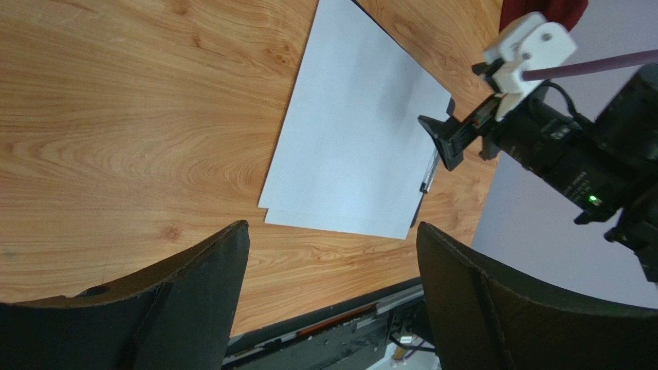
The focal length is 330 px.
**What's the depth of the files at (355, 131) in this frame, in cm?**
Roughly 38.0 centimeters.

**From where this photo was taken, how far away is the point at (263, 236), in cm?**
Its depth is about 32.4 centimeters.

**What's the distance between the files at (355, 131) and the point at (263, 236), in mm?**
I get 155 millimeters.

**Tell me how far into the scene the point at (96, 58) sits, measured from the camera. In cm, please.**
I'd estimate 19.1 centimeters.

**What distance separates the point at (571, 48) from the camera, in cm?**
Its depth is about 24.6 centimeters.

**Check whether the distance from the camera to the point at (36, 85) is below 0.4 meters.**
yes

